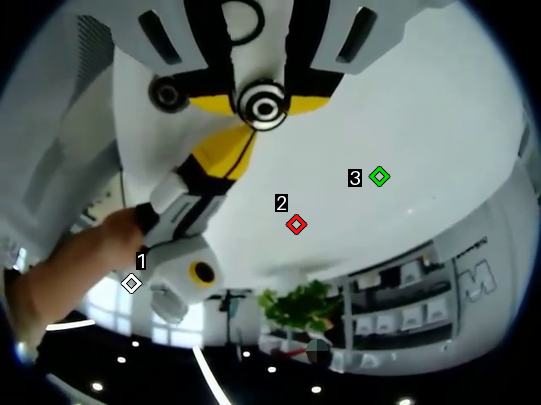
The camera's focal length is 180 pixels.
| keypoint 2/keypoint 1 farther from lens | keypoint 1 |
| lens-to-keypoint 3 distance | 23.2 cm |
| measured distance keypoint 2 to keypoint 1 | 504.1 cm |
